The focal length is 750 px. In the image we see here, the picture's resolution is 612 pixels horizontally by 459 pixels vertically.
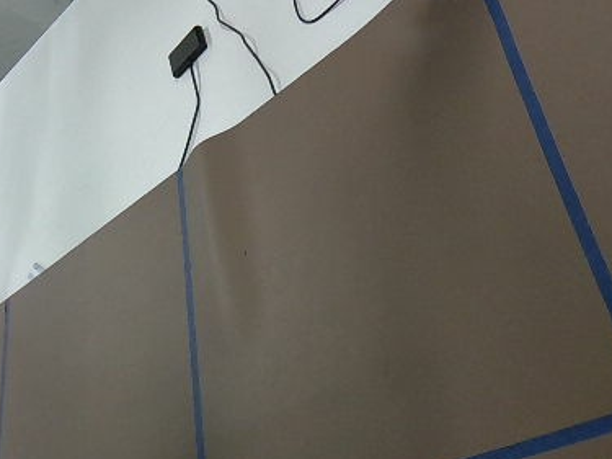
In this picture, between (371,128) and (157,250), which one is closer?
(371,128)

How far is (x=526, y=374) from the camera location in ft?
1.673

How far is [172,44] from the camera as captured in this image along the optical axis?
116.8 centimetres

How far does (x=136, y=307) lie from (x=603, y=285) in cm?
52.1

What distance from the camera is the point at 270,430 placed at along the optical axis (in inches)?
25.76

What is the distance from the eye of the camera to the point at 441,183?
0.599 m

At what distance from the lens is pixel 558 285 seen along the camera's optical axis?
51.0cm

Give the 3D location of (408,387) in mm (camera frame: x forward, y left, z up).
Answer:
(570, -76, -118)

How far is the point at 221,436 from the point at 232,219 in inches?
8.42

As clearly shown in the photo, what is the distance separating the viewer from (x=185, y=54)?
3.646ft

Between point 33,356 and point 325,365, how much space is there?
514 millimetres

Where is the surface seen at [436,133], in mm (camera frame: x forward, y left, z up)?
(616, -106, 78)

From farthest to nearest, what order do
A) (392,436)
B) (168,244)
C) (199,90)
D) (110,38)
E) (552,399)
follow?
(110,38) → (199,90) → (168,244) → (392,436) → (552,399)

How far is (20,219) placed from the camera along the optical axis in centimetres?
137.9

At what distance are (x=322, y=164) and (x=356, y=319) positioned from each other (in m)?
0.157

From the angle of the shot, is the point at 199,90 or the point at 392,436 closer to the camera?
the point at 392,436

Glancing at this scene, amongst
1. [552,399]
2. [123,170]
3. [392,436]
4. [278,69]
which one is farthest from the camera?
[123,170]

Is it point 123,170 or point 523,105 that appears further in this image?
point 123,170

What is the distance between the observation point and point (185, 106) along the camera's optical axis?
1.091m

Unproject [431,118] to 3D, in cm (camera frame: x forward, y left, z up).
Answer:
(62.4, -10.3, 9.2)

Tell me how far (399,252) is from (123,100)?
76.0cm

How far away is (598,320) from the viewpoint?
1.595 feet

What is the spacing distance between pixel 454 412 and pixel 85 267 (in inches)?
22.33
